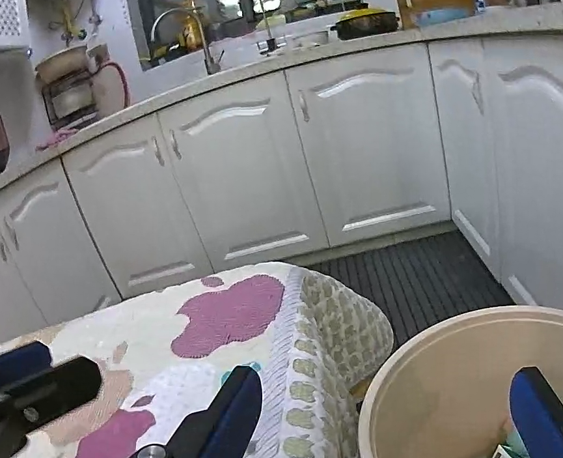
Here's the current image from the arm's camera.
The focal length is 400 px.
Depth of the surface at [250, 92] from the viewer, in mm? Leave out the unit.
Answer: 1277
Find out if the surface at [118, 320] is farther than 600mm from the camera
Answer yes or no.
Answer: No.
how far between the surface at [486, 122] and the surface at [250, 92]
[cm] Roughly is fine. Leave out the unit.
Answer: 75
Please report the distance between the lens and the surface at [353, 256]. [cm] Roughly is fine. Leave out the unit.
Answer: 147
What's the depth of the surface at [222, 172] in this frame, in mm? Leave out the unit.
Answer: 1394
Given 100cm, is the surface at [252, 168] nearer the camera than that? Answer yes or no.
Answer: No.
